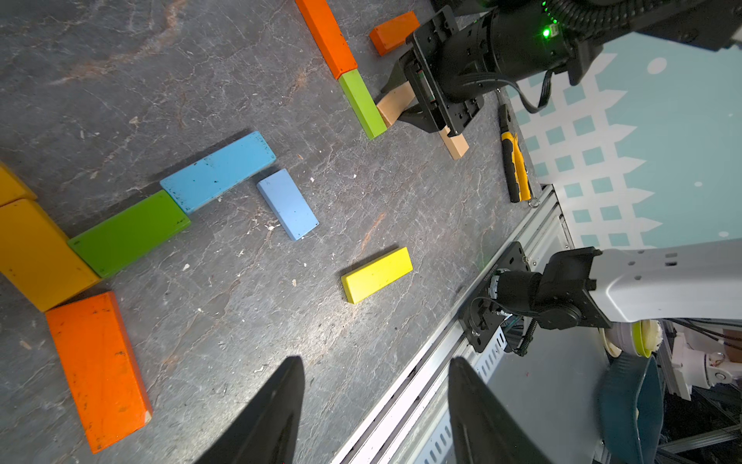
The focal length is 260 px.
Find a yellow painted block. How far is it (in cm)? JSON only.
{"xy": [385, 269], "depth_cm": 29.5}
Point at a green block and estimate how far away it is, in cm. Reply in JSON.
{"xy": [127, 236], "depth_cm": 18.0}
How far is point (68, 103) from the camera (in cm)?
18.1
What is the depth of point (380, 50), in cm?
34.2
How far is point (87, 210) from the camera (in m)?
0.18
